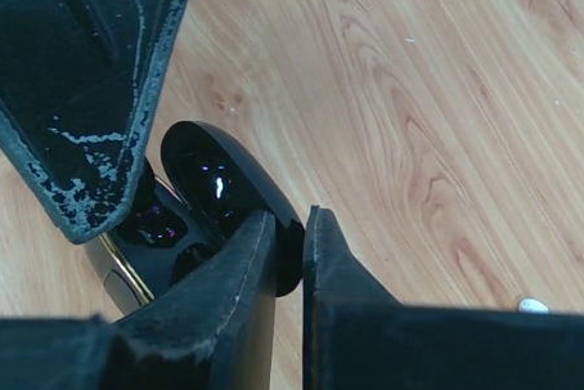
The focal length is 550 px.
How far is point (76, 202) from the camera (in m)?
0.104
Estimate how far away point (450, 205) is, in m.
0.341
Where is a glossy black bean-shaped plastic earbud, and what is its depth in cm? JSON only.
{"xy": [221, 183], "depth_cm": 14.1}
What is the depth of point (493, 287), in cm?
33.5
